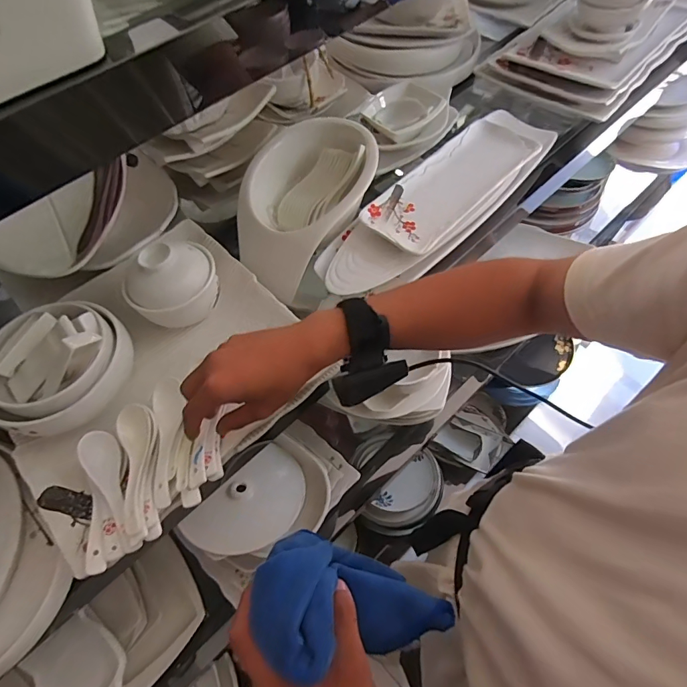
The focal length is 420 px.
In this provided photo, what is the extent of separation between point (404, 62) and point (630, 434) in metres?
0.803

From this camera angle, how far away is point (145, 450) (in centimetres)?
42.5

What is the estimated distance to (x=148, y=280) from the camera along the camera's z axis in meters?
0.481

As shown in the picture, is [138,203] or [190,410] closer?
[190,410]

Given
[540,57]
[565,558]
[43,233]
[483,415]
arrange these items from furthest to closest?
[483,415] → [540,57] → [43,233] → [565,558]

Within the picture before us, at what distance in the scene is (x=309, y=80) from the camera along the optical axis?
728 mm

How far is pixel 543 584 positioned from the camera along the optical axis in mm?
266

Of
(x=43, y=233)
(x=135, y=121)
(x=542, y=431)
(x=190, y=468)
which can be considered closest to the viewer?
(x=190, y=468)

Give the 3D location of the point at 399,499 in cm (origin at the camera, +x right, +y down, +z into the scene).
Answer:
(14.3, 40.0, 105.5)

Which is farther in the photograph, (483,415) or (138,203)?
(483,415)

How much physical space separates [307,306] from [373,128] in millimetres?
350

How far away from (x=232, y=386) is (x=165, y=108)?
20.37 inches

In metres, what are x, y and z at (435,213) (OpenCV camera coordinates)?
(0.131, -0.182, 0.598)

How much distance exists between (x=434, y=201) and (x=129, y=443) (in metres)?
0.497

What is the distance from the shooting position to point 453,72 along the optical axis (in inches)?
32.30

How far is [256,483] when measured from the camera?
2.299 feet

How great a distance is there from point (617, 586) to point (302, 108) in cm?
82.4

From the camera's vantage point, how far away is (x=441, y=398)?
73.4cm

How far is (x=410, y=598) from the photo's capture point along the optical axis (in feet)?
1.060

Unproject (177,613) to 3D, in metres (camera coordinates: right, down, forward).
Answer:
(-0.268, 0.438, 0.670)

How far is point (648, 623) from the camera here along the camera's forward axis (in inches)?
7.51

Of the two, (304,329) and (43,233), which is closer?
(304,329)

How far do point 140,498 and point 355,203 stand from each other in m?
0.445
